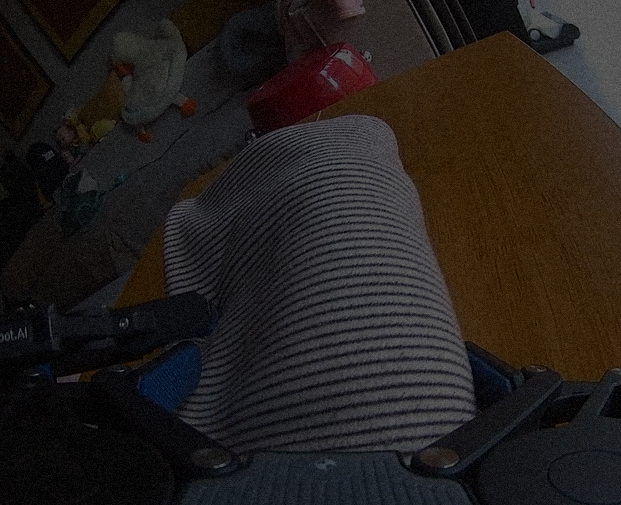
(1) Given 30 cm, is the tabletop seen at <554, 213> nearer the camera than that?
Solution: Yes.
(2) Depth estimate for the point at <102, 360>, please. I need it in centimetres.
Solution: 20.6 cm.
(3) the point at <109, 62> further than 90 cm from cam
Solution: Yes.
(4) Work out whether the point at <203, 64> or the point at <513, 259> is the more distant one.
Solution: The point at <203, 64>.
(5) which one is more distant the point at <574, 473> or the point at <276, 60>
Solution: The point at <276, 60>.
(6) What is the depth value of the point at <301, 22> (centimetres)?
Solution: 84.1 cm.
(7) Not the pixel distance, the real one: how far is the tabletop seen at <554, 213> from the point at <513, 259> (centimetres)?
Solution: 3.6 cm.
